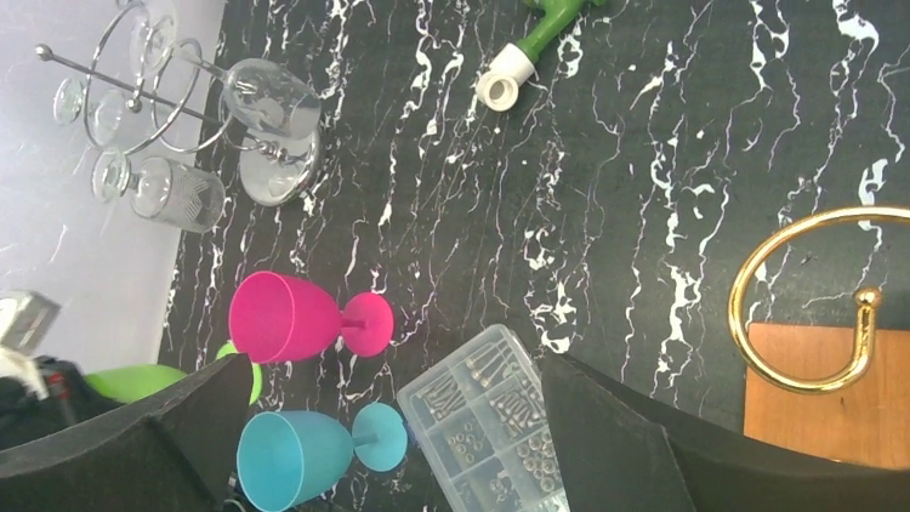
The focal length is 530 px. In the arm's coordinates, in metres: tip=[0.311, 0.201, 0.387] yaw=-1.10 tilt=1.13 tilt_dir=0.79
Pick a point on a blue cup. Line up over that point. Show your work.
Blue cup: pixel (278, 479)
Going straight down, the gripper lands at: (631, 372)
Gap right in the image ≈ -0.289 m
Gap up in the image ≈ -0.095 m
Image right, in the arm's axes = (cos(yaw), sin(yaw)) = (cos(-1.10), sin(-1.10)) = (0.454, -0.891)
Image up, in the arm's axes = (-sin(yaw), cos(yaw)) = (0.891, 0.454)
Move = gap right × image right + gap up × image up = -0.289 × (0.454, -0.891) + (-0.095) × (0.891, 0.454) = (-0.216, 0.214) m
Goal = tip + move = (0.311, 0.201) + (-0.216, 0.214) = (0.095, 0.415) m
Distance to move = √((-0.216)² + 0.214²) = 0.304 m
Lined up to begin with (within 0.02 m)? 0.304 ≥ 0.02, so no
